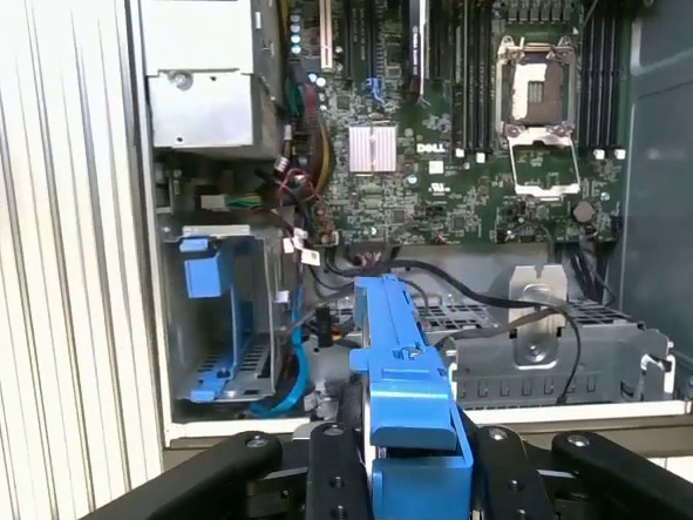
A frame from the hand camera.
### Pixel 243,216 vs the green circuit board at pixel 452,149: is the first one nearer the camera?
Yes.

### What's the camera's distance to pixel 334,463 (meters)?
Its depth is about 0.10 m.

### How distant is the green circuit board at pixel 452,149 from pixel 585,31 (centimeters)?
Roughly 17 cm in a straight line.

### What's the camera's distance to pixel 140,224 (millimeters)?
Somewhere near 299 mm.

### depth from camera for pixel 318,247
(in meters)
It's 0.46 m away.

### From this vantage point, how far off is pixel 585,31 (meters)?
Pixel 585,31 sits about 0.43 m away.

